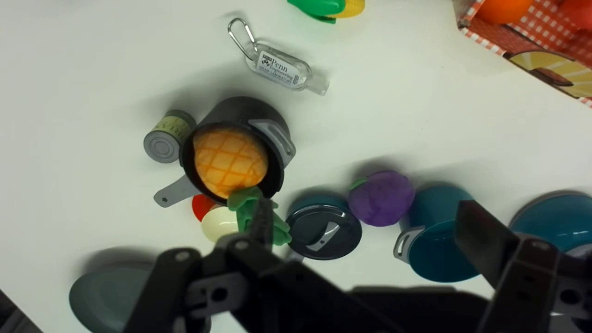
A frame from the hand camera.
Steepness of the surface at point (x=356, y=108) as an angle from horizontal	0°
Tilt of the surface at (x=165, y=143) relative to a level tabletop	1°
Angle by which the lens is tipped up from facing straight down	33°
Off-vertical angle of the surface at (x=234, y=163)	56°
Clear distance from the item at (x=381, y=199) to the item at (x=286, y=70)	12.1cm
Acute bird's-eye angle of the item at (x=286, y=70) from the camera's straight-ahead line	66°
